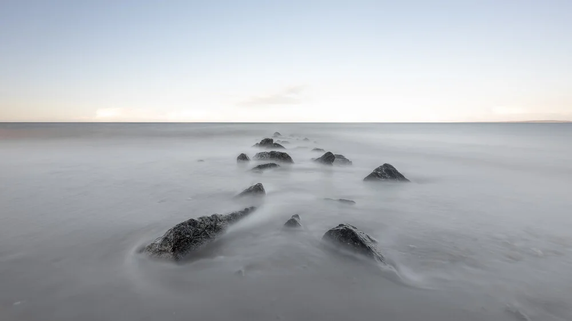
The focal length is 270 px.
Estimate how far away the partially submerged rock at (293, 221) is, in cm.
519.5
